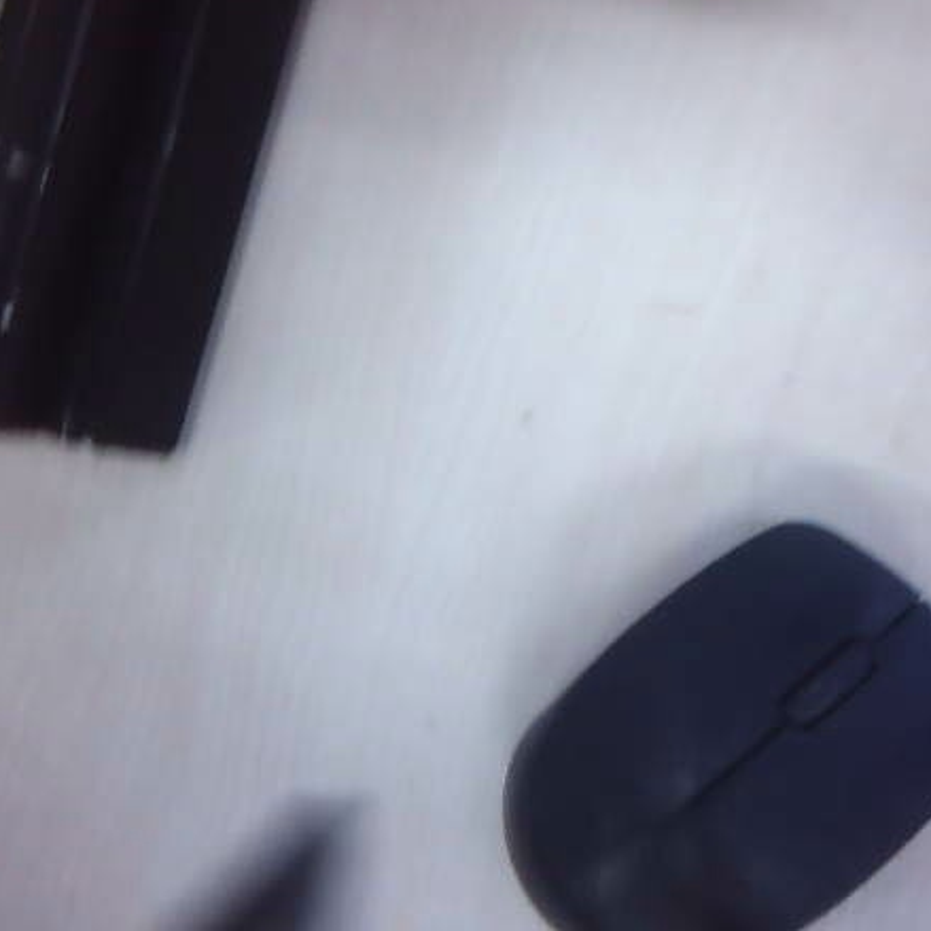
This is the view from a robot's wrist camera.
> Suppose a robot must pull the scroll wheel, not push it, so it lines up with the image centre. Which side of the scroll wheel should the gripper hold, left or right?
left
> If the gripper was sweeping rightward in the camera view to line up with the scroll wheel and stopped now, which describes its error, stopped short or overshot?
stopped short
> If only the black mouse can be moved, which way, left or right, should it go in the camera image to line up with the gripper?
left
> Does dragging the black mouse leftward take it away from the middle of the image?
no
